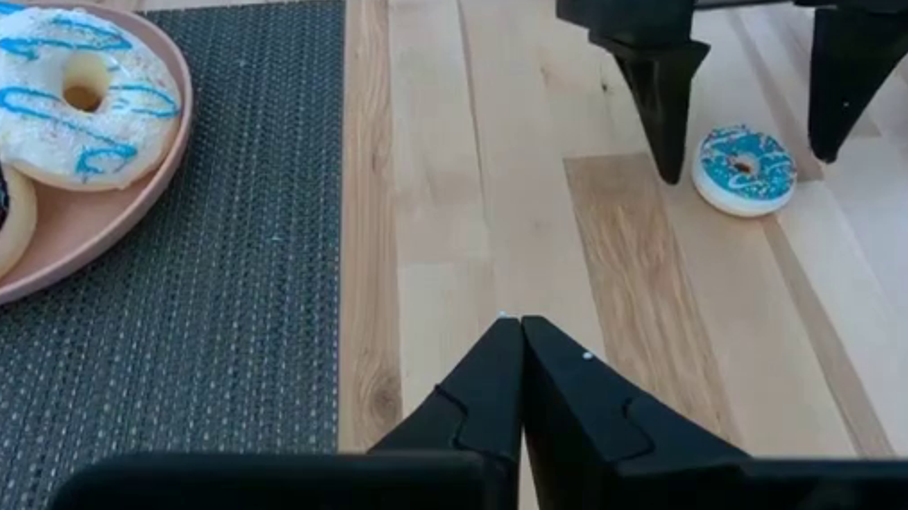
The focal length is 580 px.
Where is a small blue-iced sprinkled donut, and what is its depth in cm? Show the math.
Pixel: (744, 170)
Edges: (698, 155), (792, 190)
Apparent span = √((792 - 698)² + (190 - 155)²) = 100 px
Physical span ≈ 4.6 cm
Distance from the camera = focal length · physical span / apparent span = 580 · 4.6 / 100 = 26.7 cm
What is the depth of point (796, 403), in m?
0.238
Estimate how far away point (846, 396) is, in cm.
23.9
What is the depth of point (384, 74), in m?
0.335
